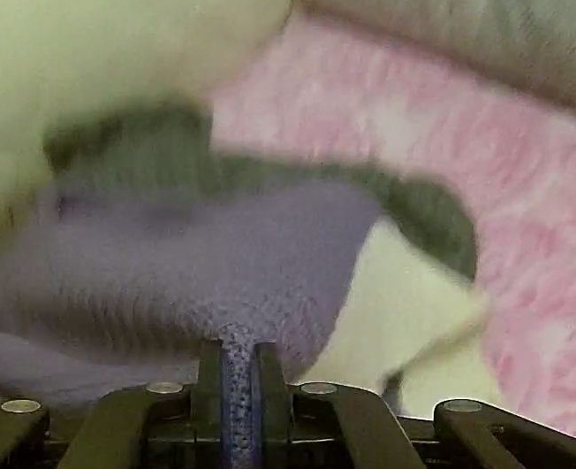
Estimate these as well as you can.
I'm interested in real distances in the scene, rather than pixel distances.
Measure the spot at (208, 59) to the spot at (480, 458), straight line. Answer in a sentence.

The spot at (208, 59) and the spot at (480, 458) are 0.749 m apart.

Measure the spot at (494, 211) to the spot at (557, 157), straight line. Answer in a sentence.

The spot at (494, 211) and the spot at (557, 157) are 0.077 m apart.

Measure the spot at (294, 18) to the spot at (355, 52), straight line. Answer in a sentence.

The spot at (294, 18) and the spot at (355, 52) are 0.150 m apart.

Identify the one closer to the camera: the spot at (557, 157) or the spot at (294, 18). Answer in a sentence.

Between the spot at (557, 157) and the spot at (294, 18), the lens is nearest to the spot at (557, 157).

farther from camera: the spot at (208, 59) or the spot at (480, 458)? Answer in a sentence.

Measured from the camera, the farther of the spot at (208, 59) and the spot at (480, 458) is the spot at (208, 59).

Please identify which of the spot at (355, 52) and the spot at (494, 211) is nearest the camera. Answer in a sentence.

Comparing the spot at (355, 52) with the spot at (494, 211), the nearer to the camera is the spot at (494, 211).

